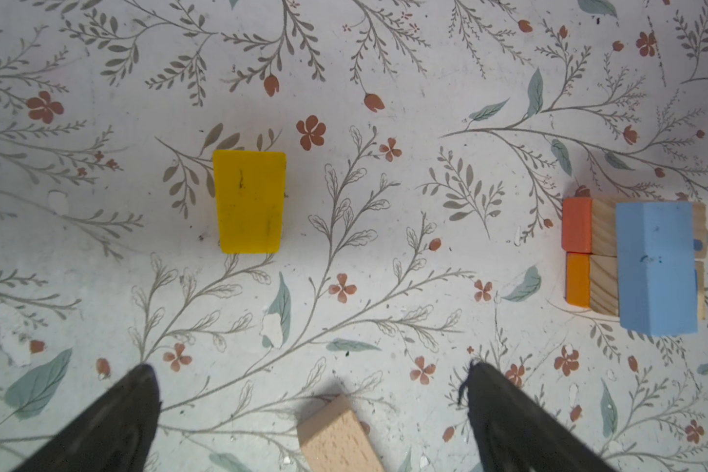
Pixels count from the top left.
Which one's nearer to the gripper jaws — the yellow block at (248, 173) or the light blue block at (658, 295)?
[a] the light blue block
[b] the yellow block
b
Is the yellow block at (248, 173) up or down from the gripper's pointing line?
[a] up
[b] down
a
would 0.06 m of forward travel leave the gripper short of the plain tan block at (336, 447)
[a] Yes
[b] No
b
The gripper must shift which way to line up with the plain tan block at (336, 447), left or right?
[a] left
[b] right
b
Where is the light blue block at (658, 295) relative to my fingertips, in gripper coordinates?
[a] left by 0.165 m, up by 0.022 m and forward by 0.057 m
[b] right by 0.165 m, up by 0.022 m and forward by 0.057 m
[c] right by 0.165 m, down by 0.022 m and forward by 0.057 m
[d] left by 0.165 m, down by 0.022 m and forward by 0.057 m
c
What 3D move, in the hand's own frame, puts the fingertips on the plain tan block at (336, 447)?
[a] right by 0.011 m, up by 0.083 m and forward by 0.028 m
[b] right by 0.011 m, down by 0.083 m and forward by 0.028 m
b
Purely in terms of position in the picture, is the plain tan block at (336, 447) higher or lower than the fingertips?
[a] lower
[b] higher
a
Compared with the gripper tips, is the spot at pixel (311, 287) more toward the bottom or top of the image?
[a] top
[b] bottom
a
